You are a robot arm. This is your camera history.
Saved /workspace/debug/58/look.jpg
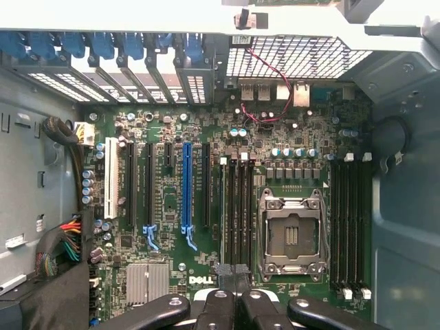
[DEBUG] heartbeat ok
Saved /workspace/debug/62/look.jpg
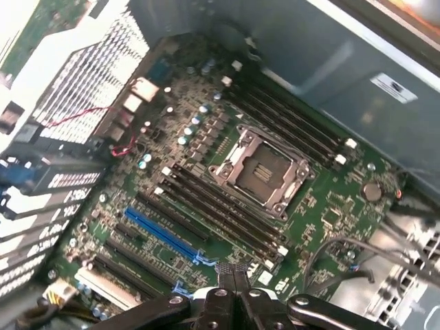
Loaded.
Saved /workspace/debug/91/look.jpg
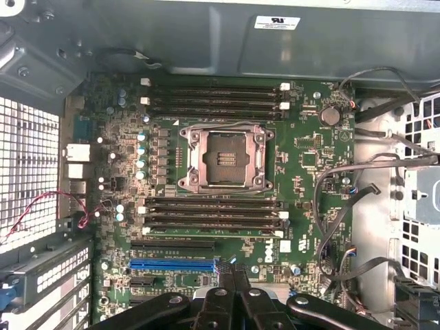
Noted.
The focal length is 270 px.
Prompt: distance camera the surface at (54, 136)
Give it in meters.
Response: About 0.255 meters

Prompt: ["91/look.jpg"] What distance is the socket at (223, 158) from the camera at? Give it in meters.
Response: About 0.299 meters

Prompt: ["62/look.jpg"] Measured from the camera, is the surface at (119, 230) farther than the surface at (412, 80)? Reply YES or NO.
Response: YES

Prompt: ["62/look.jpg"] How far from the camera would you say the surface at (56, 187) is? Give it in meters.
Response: About 0.215 meters

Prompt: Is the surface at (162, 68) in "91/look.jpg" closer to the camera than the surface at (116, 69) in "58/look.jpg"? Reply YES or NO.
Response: NO

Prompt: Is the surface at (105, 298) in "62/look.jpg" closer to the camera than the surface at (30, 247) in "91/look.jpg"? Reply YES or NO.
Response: NO

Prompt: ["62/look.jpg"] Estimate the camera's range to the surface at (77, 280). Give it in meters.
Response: About 0.297 meters

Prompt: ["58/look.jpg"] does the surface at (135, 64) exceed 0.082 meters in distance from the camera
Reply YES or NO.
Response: YES

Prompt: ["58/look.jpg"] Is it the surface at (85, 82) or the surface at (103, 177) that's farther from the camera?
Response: The surface at (103, 177)

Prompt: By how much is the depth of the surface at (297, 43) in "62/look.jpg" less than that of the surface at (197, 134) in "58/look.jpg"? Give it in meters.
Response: 0.083 meters

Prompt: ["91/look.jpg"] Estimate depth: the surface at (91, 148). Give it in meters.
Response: About 0.275 meters

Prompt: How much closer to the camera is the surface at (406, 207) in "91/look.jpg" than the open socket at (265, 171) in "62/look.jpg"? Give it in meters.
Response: 0.069 meters

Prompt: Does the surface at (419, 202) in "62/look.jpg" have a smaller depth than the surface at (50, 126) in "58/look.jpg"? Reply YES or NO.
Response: NO

